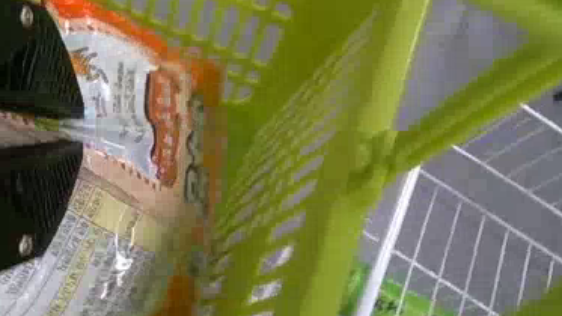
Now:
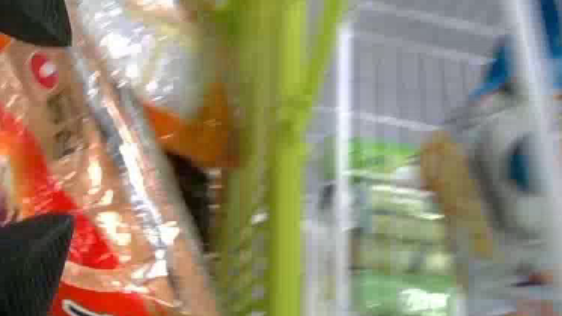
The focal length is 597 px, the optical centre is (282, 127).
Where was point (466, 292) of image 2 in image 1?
out of view
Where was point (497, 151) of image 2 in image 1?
out of view
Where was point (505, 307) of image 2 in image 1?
out of view
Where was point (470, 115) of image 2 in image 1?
out of view
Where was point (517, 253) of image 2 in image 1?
out of view
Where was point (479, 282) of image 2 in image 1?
out of view
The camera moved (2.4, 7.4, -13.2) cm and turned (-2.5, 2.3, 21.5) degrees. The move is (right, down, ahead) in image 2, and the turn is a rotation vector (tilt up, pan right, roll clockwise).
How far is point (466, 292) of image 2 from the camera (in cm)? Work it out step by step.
Match in image 1: out of view, so can't triangulate
Estimated depth ≈ 49.8 cm
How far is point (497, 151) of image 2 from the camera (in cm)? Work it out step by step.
Match in image 1: out of view, so can't triangulate
Estimated depth ≈ 46.0 cm
